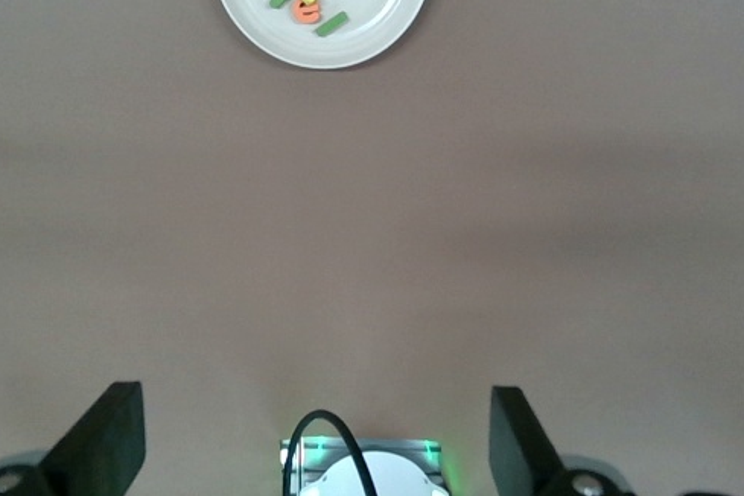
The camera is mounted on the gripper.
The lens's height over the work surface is 58.3 cm.
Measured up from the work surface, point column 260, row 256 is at 0.0 cm.
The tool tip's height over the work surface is 44.7 cm.
